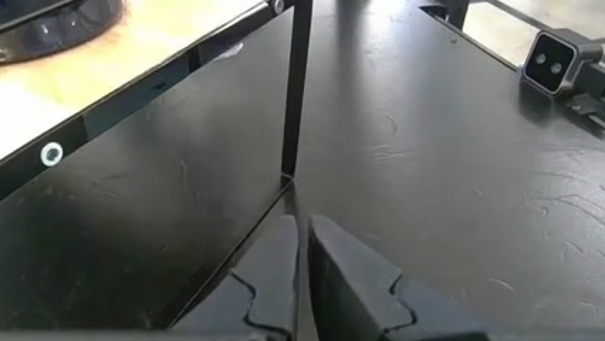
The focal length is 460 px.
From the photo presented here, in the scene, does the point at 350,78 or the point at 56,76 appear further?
the point at 350,78

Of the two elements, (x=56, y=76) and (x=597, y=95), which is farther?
(x=597, y=95)

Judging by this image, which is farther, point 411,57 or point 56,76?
point 411,57

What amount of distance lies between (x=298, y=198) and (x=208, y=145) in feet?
0.33

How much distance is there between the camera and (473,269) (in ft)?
0.93

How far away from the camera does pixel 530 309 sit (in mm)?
264

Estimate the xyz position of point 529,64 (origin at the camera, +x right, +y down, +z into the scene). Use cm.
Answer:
(20.9, -9.9, 44.4)

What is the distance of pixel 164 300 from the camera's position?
26.3 cm

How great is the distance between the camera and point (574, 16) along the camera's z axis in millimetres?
2988

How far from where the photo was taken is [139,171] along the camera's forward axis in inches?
13.87

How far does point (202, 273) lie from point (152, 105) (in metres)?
0.21

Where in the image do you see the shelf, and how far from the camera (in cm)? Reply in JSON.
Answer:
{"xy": [16, 84], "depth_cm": 15.0}

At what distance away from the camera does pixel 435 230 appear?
1.009ft

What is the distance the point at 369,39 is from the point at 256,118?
20.6 cm

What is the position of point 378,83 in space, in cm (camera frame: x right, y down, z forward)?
(7.3, -8.6, 45.8)

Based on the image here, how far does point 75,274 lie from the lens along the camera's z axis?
0.28m

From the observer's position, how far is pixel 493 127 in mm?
398

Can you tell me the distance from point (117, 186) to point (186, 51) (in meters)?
0.20
